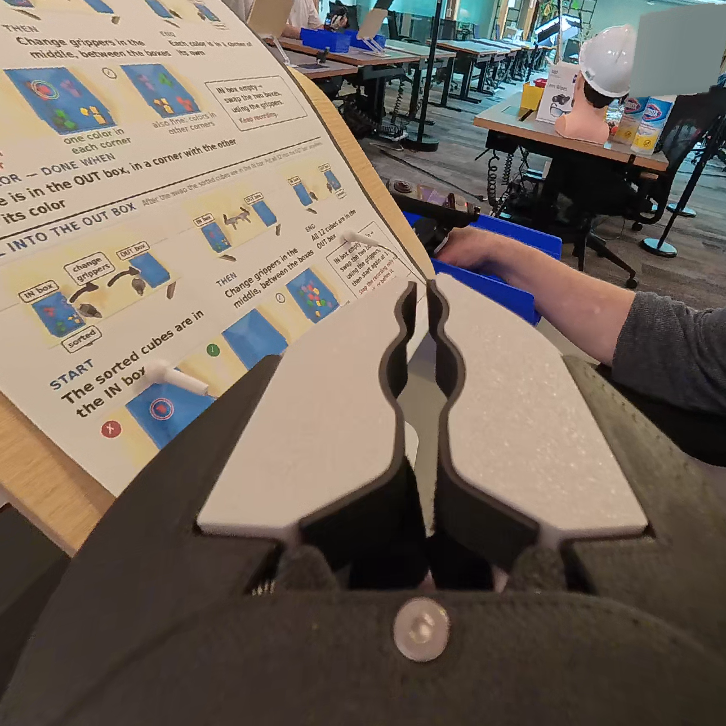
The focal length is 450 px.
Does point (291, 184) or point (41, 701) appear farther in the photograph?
point (291, 184)

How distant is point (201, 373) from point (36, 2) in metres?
0.201

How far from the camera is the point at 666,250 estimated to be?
275.3 centimetres

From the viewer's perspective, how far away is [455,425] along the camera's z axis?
0.078 meters

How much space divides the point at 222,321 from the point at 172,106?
5.11 inches

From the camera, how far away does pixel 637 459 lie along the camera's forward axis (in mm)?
69

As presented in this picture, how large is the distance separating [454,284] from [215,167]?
21.0cm

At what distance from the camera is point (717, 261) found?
2.791 m

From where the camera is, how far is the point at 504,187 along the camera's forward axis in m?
3.401

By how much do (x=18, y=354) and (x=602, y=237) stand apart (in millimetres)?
3350

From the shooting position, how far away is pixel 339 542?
0.072m

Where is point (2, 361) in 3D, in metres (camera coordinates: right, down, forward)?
(-0.123, -0.003, 0.177)

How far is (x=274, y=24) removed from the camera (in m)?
2.384

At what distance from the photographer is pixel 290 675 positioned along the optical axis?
0.050m

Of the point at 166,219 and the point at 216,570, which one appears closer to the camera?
the point at 216,570

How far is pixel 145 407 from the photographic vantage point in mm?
206

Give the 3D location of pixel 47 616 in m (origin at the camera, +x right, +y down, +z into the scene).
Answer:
(-0.036, 0.029, 0.062)

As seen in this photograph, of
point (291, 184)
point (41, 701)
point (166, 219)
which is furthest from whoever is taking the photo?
point (291, 184)

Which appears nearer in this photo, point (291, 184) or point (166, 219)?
point (166, 219)

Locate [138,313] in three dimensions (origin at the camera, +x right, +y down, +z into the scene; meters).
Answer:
(-0.097, -0.024, 0.215)

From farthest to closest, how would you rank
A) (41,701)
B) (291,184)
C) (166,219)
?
(291,184) > (166,219) > (41,701)

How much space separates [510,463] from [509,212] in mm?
3271

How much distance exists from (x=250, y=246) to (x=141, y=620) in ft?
0.773
